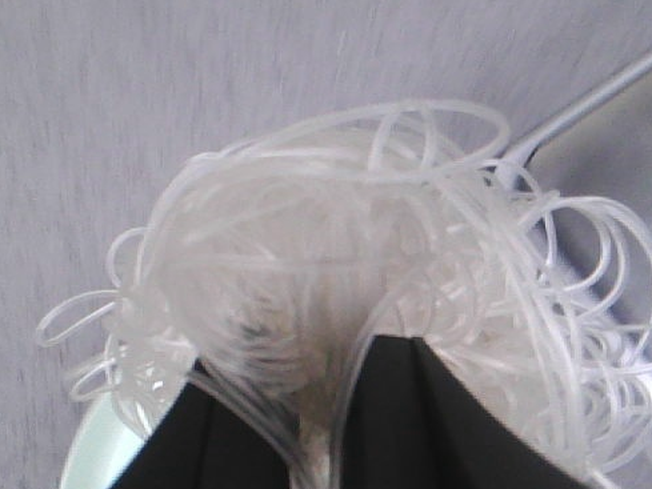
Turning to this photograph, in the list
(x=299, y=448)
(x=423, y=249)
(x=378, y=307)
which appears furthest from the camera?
(x=423, y=249)

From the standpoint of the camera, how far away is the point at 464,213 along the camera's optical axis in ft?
0.502

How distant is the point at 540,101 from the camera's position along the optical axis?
373 millimetres

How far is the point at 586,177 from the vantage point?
1.063ft

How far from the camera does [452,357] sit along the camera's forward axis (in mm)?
147

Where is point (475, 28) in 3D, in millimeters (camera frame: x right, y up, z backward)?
(90, 130, -395)

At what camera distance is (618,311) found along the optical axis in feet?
1.025

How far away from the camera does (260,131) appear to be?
37.9 cm

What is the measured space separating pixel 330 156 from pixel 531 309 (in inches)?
2.39

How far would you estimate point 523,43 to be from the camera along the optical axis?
389 millimetres

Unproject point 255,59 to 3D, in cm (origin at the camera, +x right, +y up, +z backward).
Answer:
(-4.3, 11.3, -39.8)

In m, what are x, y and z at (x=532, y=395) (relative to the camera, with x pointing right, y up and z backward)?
(0.049, -0.036, -0.158)

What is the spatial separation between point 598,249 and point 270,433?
0.269 meters

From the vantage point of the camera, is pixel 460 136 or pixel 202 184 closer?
pixel 202 184

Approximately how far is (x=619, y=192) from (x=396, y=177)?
0.214 meters

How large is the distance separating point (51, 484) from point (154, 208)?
14.4 cm

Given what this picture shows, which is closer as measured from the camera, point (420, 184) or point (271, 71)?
point (420, 184)

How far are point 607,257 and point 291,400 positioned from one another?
0.251m

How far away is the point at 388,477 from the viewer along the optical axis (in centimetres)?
8.1

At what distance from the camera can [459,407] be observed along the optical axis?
0.088 meters

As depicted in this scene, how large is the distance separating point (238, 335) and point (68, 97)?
331 mm

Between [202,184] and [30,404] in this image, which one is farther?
[30,404]

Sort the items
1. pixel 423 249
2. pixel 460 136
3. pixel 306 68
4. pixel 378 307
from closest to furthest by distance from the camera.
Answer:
pixel 378 307, pixel 423 249, pixel 460 136, pixel 306 68
